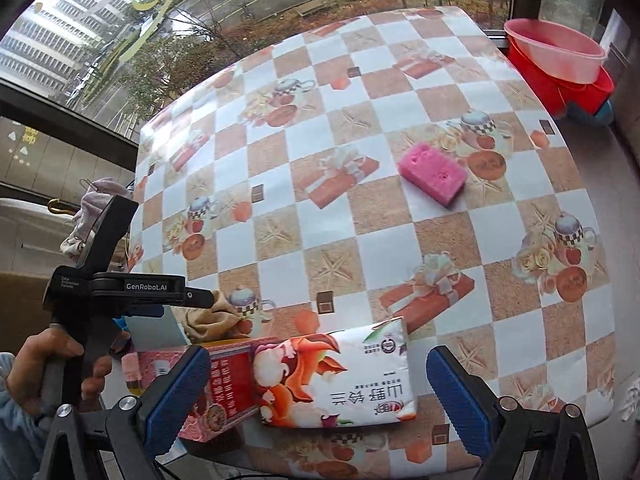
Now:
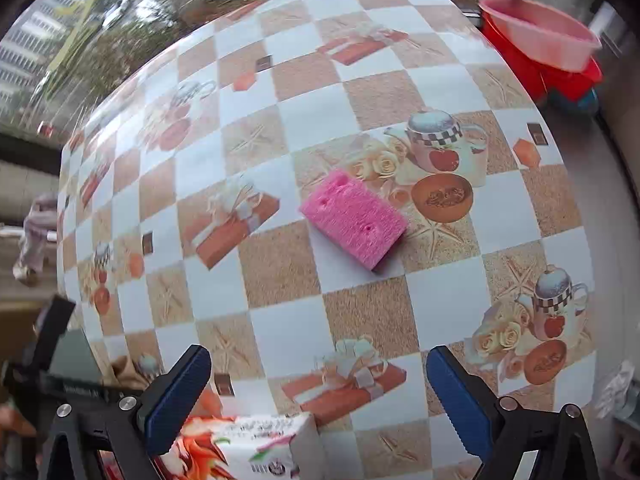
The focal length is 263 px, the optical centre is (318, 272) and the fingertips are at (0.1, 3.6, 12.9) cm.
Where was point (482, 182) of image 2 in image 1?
[511, 156]
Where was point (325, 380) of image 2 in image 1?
[415, 288]
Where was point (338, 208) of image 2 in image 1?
[424, 163]
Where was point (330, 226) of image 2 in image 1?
[420, 173]
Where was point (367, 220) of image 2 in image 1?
[443, 171]
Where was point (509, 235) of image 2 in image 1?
[532, 189]
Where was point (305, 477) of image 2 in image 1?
[409, 358]
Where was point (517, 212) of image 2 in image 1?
[536, 176]
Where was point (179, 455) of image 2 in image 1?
[282, 359]
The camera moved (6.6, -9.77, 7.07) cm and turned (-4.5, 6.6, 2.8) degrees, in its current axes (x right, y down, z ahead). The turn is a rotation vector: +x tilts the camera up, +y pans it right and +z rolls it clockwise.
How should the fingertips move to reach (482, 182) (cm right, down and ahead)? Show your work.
Same point in image 1: (511, 156)
Lens distortion: too large to triangulate
Depth by eye ≈ 17.8 cm
Right of the camera ≈ 13.6 cm
Down from the camera ≈ -7.4 cm
Offset = (right, down, depth) − fingertips = (13.6, -7.4, 17.8) − (0.1, 3.6, 12.9) = (13.5, -11.0, 4.9) cm
Is that point where the fingertips would close? no
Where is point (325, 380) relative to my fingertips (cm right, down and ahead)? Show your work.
Same point in image 1: (415, 288)
Lens distortion: small
With the camera's turn undone = (415, 288) rotated by (4.5, -6.6, -2.8) degrees = (382, 263)
Shift in y = 263 − 380 = -117 px
Pixels from centre = 263 − 272 = -9 px
Depth = (focal length × move down − pixels from centre × move ahead) ÷ shift = (263 × (-9.77) − (-9) × 7.07) ÷ (-117) = (-2569.51 − (-63.63)) ÷ (-117) = -2505.88 ÷ (-117) = 21.4 cm
Right of the camera ≈ 0.6 cm
Down from the camera ≈ 9.4 cm
Offset = (right, down, depth) − fingertips = (0.6, 9.4, 21.4) − (0.1, 3.6, 12.9) = (0.5, 5.8, 8.5) cm
Is that point where the fingertips would close? no
